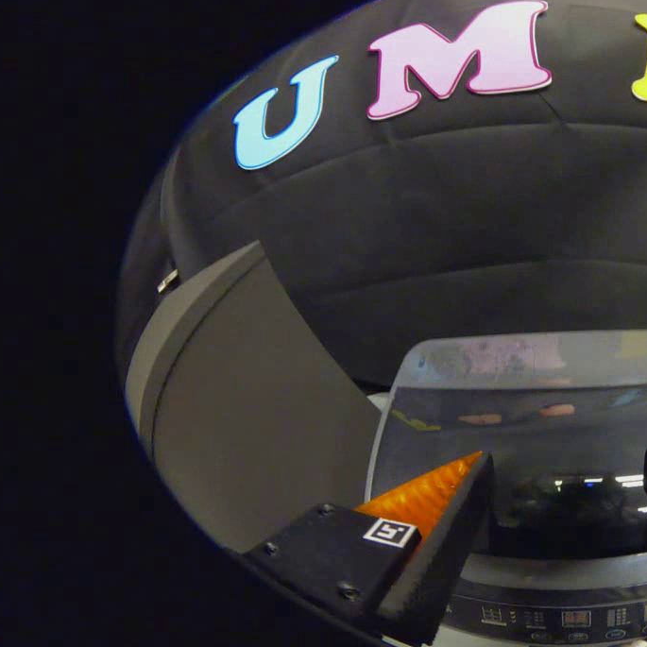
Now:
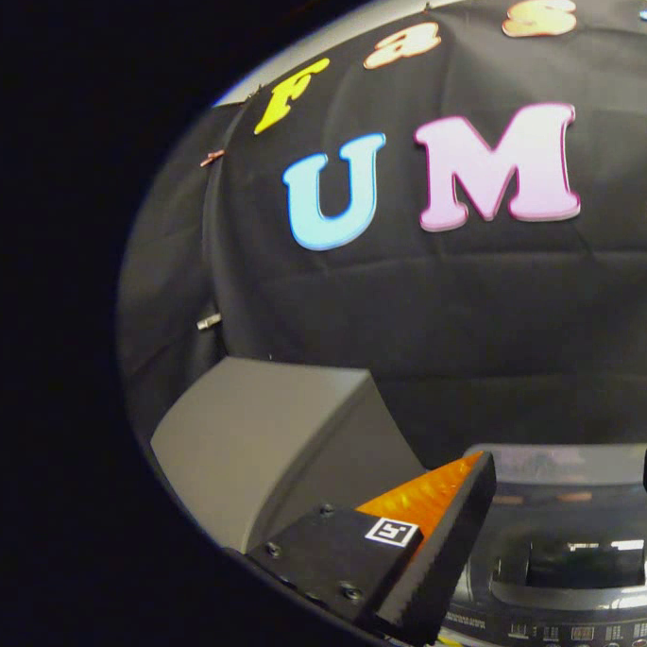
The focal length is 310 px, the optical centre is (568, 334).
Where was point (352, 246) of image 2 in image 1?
[294, 154]
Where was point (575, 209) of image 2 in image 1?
[546, 81]
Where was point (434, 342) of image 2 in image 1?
[387, 240]
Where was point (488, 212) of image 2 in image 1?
[444, 92]
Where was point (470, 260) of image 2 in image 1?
[424, 141]
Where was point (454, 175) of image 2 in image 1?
[407, 66]
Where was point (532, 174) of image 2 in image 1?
[495, 54]
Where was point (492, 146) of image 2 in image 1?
[452, 38]
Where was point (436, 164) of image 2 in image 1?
[389, 62]
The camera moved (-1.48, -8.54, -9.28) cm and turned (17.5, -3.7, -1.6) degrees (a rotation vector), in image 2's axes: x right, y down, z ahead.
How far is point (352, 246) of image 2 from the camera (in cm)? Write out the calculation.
Same point in image 1: (294, 154)
Lens distortion: too large to triangulate
Depth by eye ≈ 57.8 cm
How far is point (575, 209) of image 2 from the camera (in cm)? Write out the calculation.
Same point in image 1: (546, 81)
Lens distortion: too large to triangulate
Depth by eye ≈ 60.2 cm
